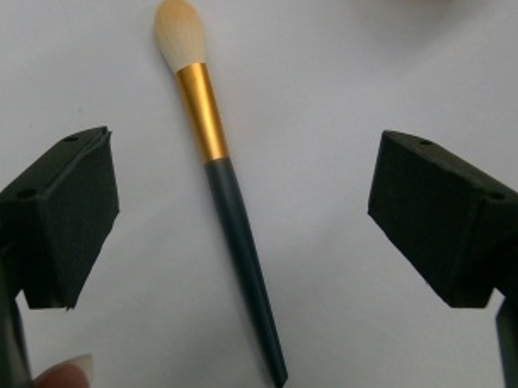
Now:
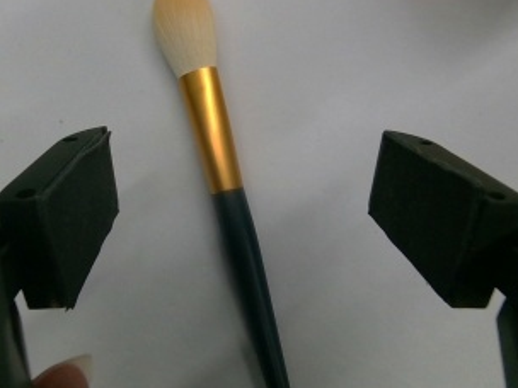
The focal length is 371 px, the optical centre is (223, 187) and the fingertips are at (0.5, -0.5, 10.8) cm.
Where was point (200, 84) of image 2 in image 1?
[193, 76]
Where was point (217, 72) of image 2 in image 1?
[206, 68]
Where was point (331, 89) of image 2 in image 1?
[304, 85]
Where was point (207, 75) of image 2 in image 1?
[198, 69]
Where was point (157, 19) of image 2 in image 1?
[158, 28]
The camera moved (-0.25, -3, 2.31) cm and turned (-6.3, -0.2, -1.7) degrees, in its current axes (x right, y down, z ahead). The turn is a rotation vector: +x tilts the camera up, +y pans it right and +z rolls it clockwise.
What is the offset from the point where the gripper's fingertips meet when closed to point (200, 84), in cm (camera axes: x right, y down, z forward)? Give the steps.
In image 1: (193, 76)
Lens distortion: small
Corrected for the turn = (193, 76) rotated by (6.3, 0.2, 1.7) degrees = (197, 29)
Parallax in y = 29 - 84 = -55 px
Pixels from centre = 29 - 187 = -158 px
Depth = (focal length × move down - pixels from centre × move ahead) / parallax = (371 × (-3) - (-158) × 2.31) / (-55) = (-1113 - (-364.98)) / (-55) = -748.02 / (-55) = 13.6 cm
Right of the camera = (x - centre x) × depth / focal length = (200 - 223) × 13.6 / 371 = -0.8 cm
Down from the camera = (y - centre y) × depth / focal length = (84 - 187) × 13.6 / 371 = -3.8 cm
Offset = (right, down, depth) - fingertips = (-0.8, -3.8, 13.6) - (0.5, -0.5, 10.8) = (-1.3, -3.3, 2.8) cm
Between the fingers? no
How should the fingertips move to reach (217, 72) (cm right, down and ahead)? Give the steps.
In image 1: (206, 68)
Lens distortion: small
Corrected for the turn = (206, 68) rotated by (6.3, 0.2, 1.7) degrees = (211, 21)
Parallax in y = 21 - 72 = -51 px
Pixels from centre = 21 - 187 = -166 px
Depth = (focal length × move down - pixels from centre × move ahead) / parallax = (371 × (-3) - (-166) × 2.31) / (-51) = (-1113 - (-383.46)) / (-51) = -729.54 / (-51) = 14.3 cm
Right of the camera = (x - centre x) × depth / focal length = (217 - 223) × 14.3 / 371 = -0.2 cm
Down from the camera = (y - centre y) × depth / focal length = (72 - 187) × 14.3 / 371 = -4.4 cm
Offset = (right, down, depth) - fingertips = (-0.2, -4.4, 14.3) - (0.5, -0.5, 10.8) = (-0.7, -3.9, 3.5) cm
Between the fingers? no
